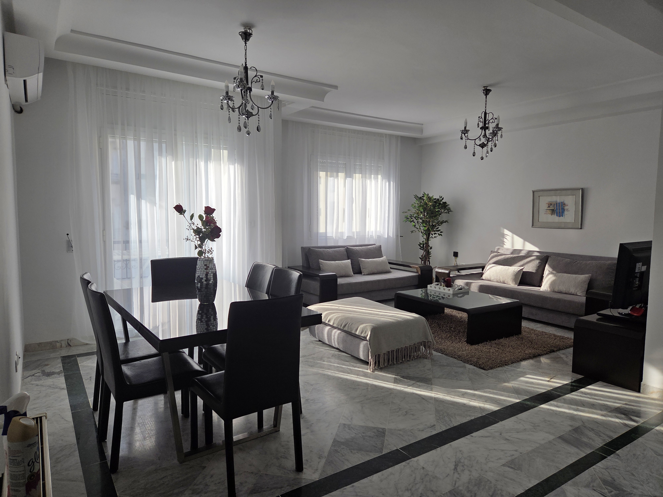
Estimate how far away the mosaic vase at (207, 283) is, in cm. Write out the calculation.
Edges: (206, 257), (206, 303)
Real span: about 30.0 cm
Span in the image = 303 - 257 = 46 px
Focal length: about 440 px
Distance from the camera = focal length * real span / span in the image = 440 * 30.0 / 46 = 287.0 cm
